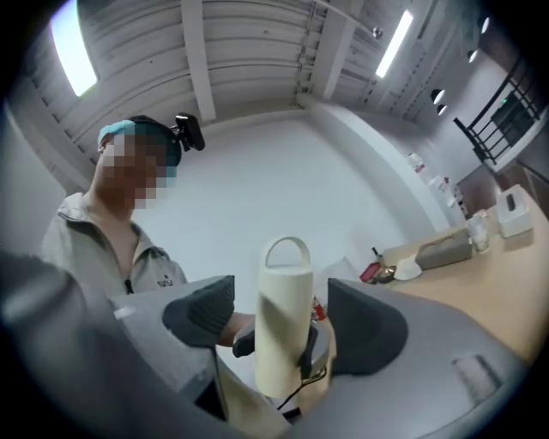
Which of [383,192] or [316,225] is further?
[383,192]

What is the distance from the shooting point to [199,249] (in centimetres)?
76.3

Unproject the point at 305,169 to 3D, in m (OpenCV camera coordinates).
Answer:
(0.249, -0.410, 1.126)

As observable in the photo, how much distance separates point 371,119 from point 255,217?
3093mm

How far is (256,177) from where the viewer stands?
102.7 centimetres

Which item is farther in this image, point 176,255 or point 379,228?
point 379,228

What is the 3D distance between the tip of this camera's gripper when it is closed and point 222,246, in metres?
0.783

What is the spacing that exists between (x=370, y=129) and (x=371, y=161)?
1.744ft

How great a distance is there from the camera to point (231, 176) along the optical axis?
1009 millimetres

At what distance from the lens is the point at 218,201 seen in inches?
35.72

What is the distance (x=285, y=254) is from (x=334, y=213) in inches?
19.62

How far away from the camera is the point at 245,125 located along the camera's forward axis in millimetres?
1298

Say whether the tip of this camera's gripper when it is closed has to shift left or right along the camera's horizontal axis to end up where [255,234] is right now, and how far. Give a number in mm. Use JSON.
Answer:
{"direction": "left", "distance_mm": 145}

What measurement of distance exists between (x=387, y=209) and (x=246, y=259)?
135.2 centimetres

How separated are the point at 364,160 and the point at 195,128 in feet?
4.969

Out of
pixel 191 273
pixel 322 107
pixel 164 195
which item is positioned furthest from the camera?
pixel 322 107

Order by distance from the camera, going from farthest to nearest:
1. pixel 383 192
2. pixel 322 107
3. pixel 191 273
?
pixel 322 107 → pixel 383 192 → pixel 191 273

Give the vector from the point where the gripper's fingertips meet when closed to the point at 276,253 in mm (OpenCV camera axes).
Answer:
(-3, 195, 701)

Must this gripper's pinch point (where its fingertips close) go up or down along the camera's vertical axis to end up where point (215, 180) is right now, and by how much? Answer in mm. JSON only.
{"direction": "up", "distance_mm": 330}

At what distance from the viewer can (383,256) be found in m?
0.778

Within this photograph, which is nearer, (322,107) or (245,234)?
(245,234)

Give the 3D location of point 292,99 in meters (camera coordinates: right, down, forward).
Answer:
(0.220, -1.723, 1.566)

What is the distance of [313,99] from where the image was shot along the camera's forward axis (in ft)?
4.631

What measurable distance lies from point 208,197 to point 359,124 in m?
1.836

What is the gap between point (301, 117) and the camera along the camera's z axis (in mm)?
1531

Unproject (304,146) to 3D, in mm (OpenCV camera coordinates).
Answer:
(282, -725, 1268)

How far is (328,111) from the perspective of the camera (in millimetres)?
1277
